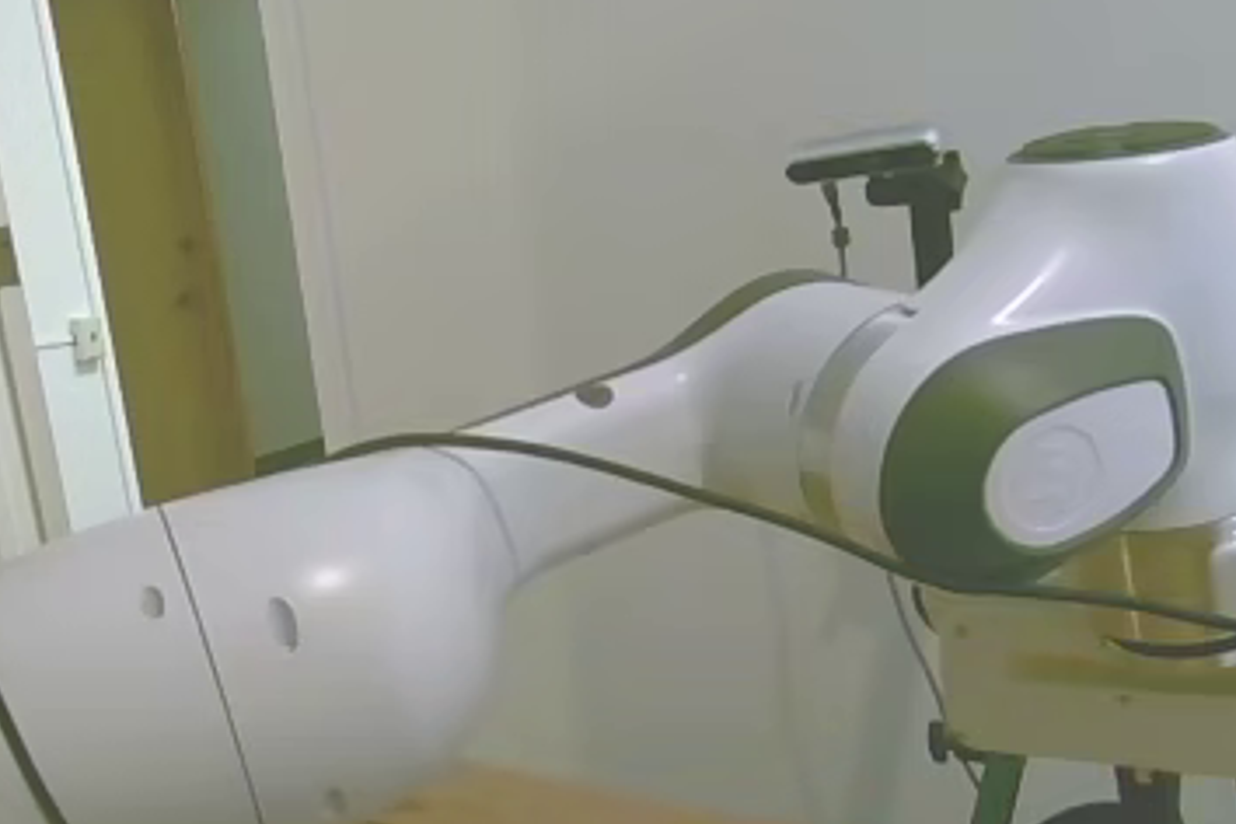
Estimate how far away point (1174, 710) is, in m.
0.528
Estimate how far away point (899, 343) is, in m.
0.439
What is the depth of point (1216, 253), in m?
0.432
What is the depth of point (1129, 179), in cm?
42.6
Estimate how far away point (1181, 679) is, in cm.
52.3
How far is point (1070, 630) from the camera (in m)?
0.538
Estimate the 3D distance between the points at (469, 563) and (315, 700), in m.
0.072
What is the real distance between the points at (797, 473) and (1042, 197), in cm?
11.5
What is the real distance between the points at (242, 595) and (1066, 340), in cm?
26.2
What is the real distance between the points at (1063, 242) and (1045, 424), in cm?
6.3
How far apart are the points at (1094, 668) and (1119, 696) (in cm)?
1.4
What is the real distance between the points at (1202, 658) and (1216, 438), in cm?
9.0
